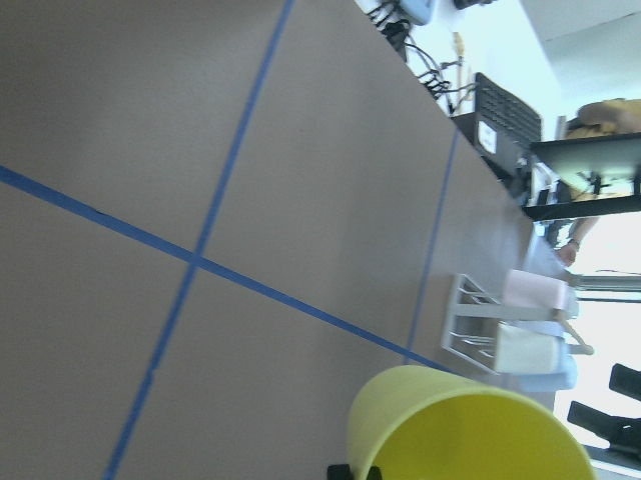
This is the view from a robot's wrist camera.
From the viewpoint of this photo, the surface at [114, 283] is 0.370 m away.
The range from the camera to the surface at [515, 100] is 1.255 m.
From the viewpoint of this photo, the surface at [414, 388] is 0.187 m away.
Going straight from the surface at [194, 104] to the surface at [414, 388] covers 0.342 m.
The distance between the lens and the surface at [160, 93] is 0.404 m.
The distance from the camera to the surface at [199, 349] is 0.425 m.
